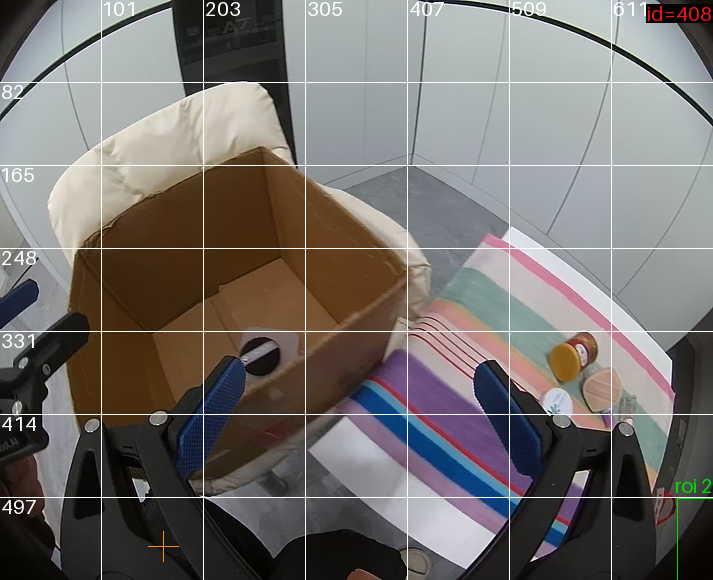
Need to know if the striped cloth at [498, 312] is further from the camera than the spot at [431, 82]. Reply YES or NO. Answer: NO
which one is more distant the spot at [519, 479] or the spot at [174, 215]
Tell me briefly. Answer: That would be the spot at [174, 215].
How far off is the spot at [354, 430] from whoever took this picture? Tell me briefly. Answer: Estimated at 0.278 m.
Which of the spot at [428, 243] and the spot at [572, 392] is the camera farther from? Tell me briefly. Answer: The spot at [428, 243] is further away.
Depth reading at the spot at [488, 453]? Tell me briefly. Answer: Its depth is about 0.251 m.
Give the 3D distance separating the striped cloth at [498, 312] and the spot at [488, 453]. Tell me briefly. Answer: My estimate is 0.206 m.
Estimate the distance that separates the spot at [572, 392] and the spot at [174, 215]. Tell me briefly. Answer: roughly 0.605 m
